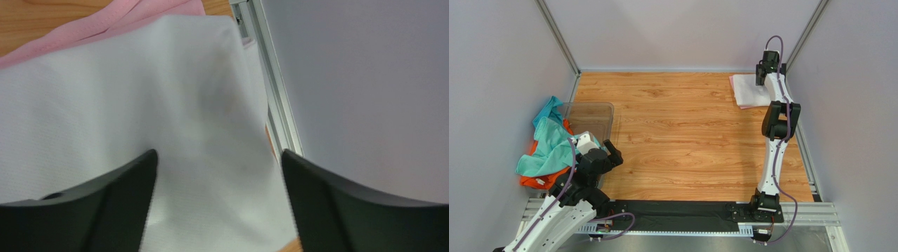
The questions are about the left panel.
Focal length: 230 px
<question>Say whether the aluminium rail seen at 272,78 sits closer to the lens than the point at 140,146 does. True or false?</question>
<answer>false</answer>
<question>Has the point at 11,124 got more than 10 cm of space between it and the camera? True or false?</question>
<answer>true</answer>
